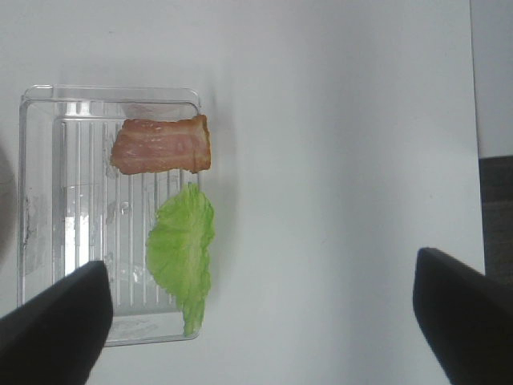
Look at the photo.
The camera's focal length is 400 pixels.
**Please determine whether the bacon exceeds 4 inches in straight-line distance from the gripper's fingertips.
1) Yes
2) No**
1

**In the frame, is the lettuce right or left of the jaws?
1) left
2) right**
1

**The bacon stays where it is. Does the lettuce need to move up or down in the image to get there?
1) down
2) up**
2

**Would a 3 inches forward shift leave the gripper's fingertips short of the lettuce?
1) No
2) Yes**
2

